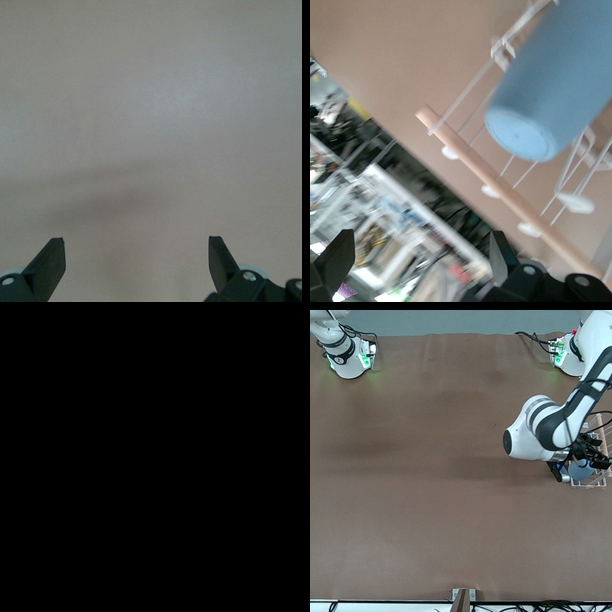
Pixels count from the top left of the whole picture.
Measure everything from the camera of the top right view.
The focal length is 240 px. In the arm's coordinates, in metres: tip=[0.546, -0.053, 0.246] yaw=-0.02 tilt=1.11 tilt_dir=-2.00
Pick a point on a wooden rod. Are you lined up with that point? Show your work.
Wooden rod: pixel (499, 192)
Where the gripper would land if lowered vertically: (569, 50)
Gap right in the image: about 0.021 m (as if seen from straight overhead; perspective puts the point's pixel left of the landing spot)
Gap up in the image: about -0.027 m
Image right, in the arm's axes = (cos(yaw), sin(yaw)) = (cos(-0.02), sin(-0.02)) = (1.000, -0.020)
Image up, in the arm's axes = (-sin(yaw), cos(yaw)) = (0.020, 1.000)
Move = gap right * image right + gap up * image up = 0.021 * (1.000, -0.020) + (-0.027) * (0.020, 1.000) = (0.020, -0.027) m
Target = tip + move = (0.546, -0.053) + (0.020, -0.027) = (0.566, -0.080) m
Distance to move = sqrt(0.020^2 + (-0.027)^2) = 0.034 m
Lined up (within 0.02 m)? 0.034 >= 0.02, so no
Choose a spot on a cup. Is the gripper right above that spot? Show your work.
Cup: pixel (561, 79)
Where the gripper would land if lowered vertically: (569, 50)
Gap right in the image: about 0.017 m (as if seen from straight overhead; perspective puts the point's pixel left of the landing spot)
Gap up in the image: about 0.075 m (as if seen from straight overhead; perspective puts the point's pixel below the landing spot)
Image right, in the arm's axes = (cos(yaw), sin(yaw)) = (cos(-0.02), sin(-0.02)) = (1.000, -0.020)
Image up, in the arm's axes = (-sin(yaw), cos(yaw)) = (0.020, 1.000)
Move = gap right * image right + gap up * image up = 0.017 * (1.000, -0.020) + 0.075 * (0.020, 1.000) = (0.019, 0.075) m
Target = tip + move = (0.546, -0.053) + (0.019, 0.075) = (0.565, 0.022) m
Distance to move = sqrt(0.019^2 + 0.075^2) = 0.077 m
Lined up (within 0.02 m)? 0.077 >= 0.02, so no
